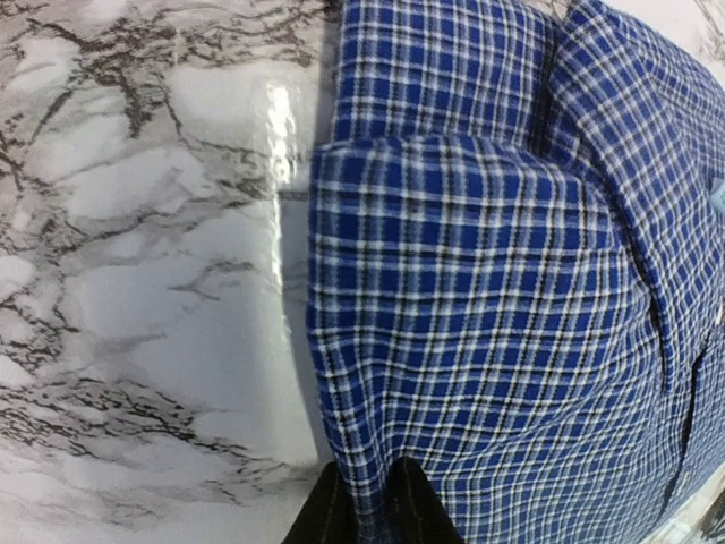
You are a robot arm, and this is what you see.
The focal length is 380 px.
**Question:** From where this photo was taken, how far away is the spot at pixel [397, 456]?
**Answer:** Around 0.09m.

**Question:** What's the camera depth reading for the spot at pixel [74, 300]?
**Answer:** Around 0.07m.

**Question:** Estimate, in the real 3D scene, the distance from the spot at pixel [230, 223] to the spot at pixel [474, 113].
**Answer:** Around 0.06m.

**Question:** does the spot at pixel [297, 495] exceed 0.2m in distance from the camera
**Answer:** No.

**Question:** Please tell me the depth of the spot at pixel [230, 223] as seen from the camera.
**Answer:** Around 0.08m.

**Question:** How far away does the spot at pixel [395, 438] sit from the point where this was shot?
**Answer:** Around 0.09m.

